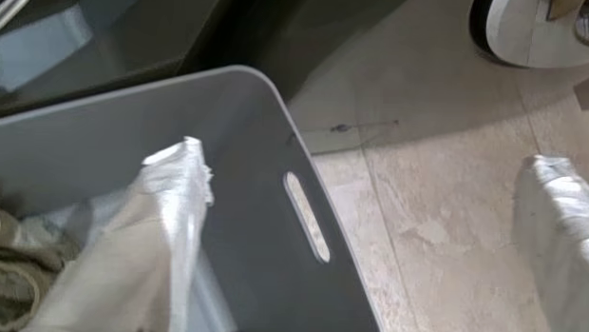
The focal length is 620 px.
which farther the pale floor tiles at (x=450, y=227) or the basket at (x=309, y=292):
pale floor tiles
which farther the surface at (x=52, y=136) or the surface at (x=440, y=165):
surface at (x=440, y=165)
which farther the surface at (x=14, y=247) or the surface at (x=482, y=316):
surface at (x=482, y=316)
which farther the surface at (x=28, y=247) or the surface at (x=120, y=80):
surface at (x=28, y=247)
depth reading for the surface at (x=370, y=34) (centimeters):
44.7
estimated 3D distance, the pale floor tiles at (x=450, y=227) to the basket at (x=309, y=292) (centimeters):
39.8
